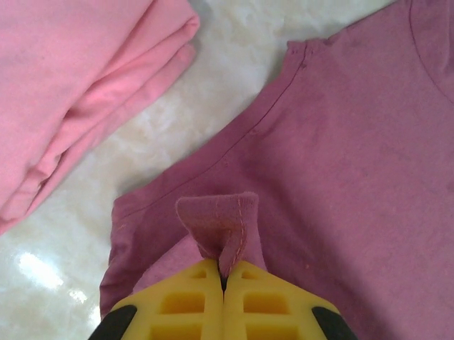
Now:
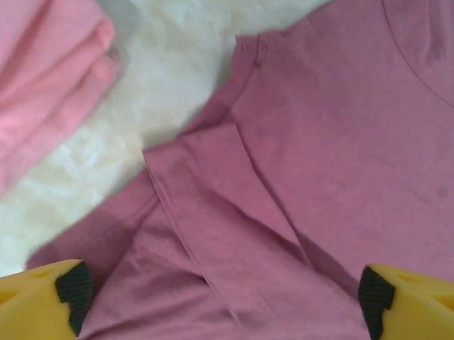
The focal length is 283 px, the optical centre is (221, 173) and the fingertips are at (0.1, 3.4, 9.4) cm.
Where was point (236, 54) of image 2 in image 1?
[287, 56]
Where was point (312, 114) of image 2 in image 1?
[343, 110]
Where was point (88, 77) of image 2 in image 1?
[173, 59]
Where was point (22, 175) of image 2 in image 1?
[112, 131]
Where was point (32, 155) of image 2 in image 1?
[123, 116]
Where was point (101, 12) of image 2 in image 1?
[191, 10]
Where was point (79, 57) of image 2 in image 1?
[171, 42]
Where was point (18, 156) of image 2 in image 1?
[115, 115]
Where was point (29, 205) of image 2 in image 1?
[114, 157]
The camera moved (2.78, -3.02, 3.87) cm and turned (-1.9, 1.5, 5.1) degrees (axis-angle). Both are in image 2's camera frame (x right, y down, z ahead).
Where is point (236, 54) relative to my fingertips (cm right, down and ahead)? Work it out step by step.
Same point in image 1: (287, 56)
Lens distortion: small
Corrected for the turn = (287, 56) rotated by (1.9, -1.5, -5.1) degrees = (269, 40)
Shift in x = 269 − 236 = 33 px
Pixels from centre = 269 − 221 = 48 px
Depth = (focal length × move right − pixels from centre × move ahead) / shift = (283 × 2.78 − 48 × 3.87) / 33 = (786.74 − 185.76) / 33 = 600.98 / 33 = 18.2 cm
Right of the camera = (x − centre x) × depth / focal length = (236 − 221) × 18.2 / 283 = 1.0 cm
Down from the camera = (y − centre y) × depth / focal length = (54 − 173) × 18.2 / 283 = -7.7 cm
Offset = (right, down, depth) − fingertips = (1.0, -7.7, 18.2) − (0.1, 3.4, 9.4) = (0.9, -11.1, 8.8) cm
Between the fingers? no
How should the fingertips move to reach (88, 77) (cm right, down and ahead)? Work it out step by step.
Same point in image 1: (173, 59)
Lens distortion: small
Corrected for the turn = (173, 59) rotated by (1.9, -1.5, -5.1) degrees = (154, 52)
Shift in x = 154 − 88 = 66 px
Pixels from centre = 154 − 221 = -67 px
Depth = (focal length × move right − pixels from centre × move ahead) / shift = (283 × 2.78 − (-67) × 3.87) / 66 = (786.74 − (-259.29)) / 66 = 1046.03 / 66 = 15.8 cm
Right of the camera ≈ -7.6 cm
Down from the camera ≈ -5.5 cm
Offset = (right, down, depth) − fingertips = (-7.6, -5.5, 15.8) − (0.1, 3.4, 9.4) = (-7.7, -8.9, 6.4) cm
Between the fingers? no
